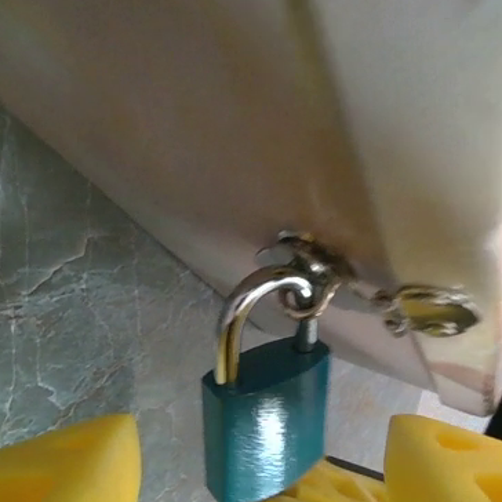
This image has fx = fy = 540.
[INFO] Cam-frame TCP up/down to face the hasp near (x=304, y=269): up
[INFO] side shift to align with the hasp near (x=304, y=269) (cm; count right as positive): 0.6
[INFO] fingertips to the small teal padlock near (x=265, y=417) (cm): 0.4
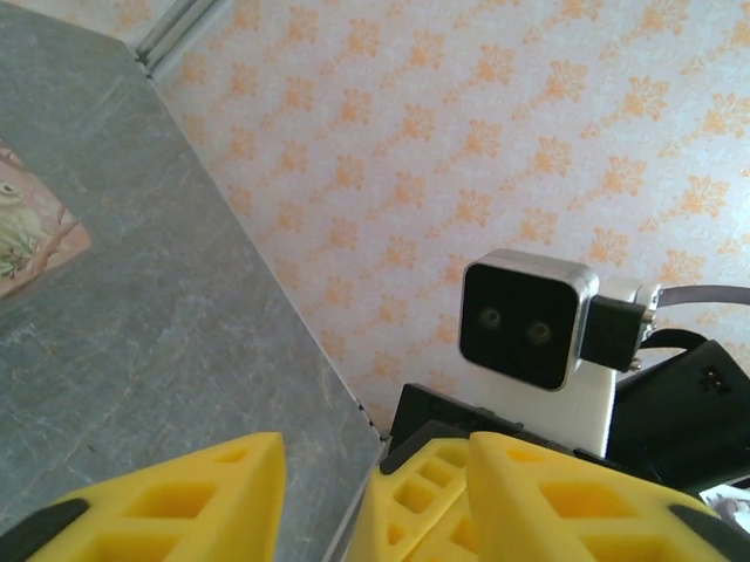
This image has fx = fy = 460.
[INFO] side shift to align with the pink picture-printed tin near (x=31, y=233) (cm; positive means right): -22.7
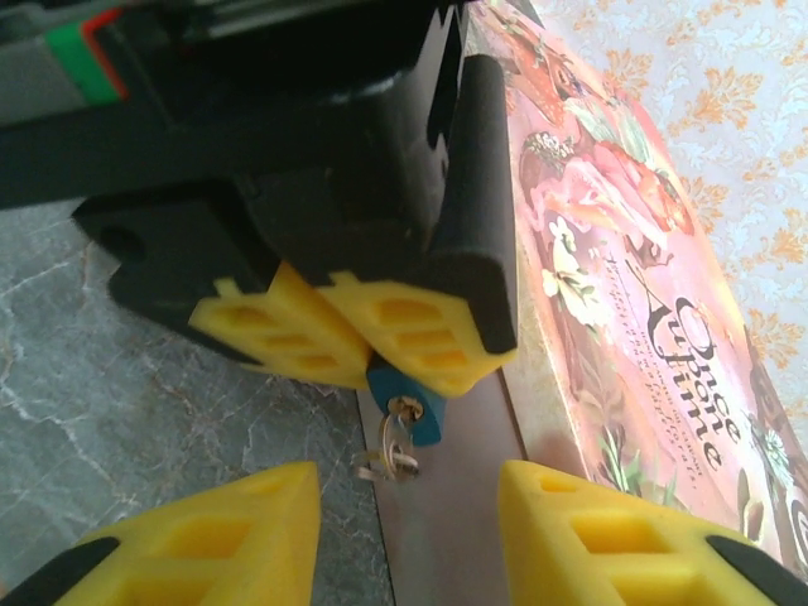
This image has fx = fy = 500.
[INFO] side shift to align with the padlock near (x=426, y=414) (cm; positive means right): 0.3
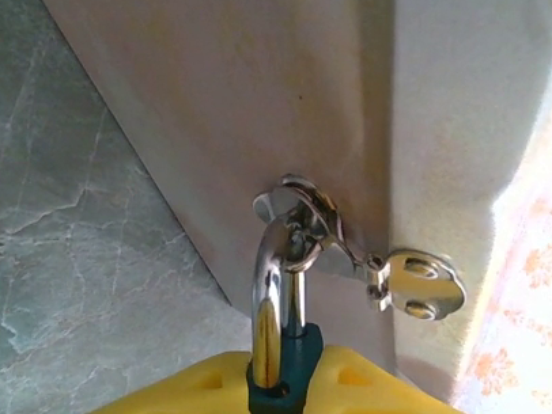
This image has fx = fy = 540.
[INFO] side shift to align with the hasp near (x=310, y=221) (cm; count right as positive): 0.5
